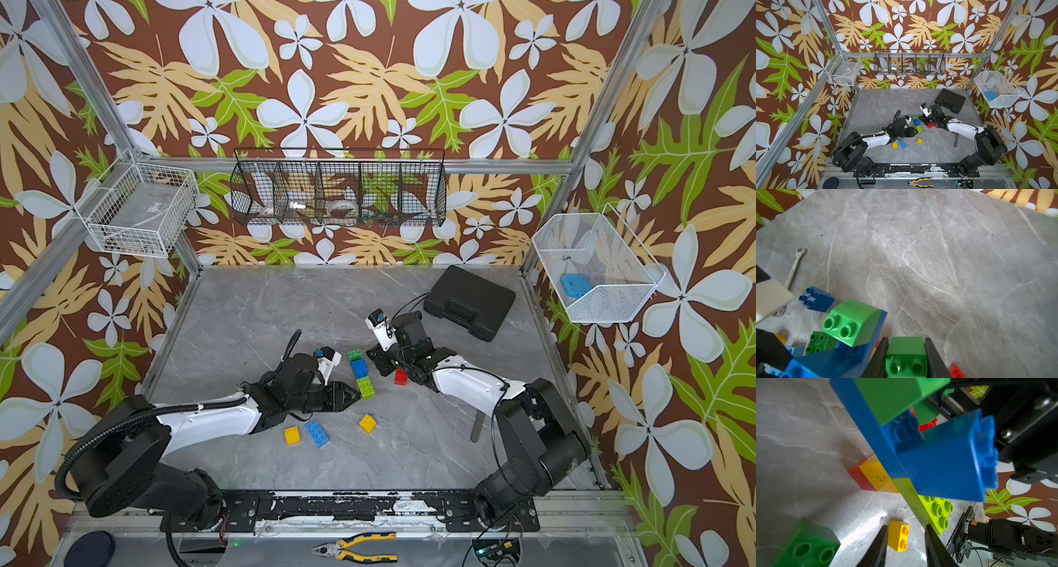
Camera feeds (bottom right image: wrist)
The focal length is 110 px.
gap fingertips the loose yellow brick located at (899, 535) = 61 mm.
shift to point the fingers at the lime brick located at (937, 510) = Right 25 mm, up 24 mm.
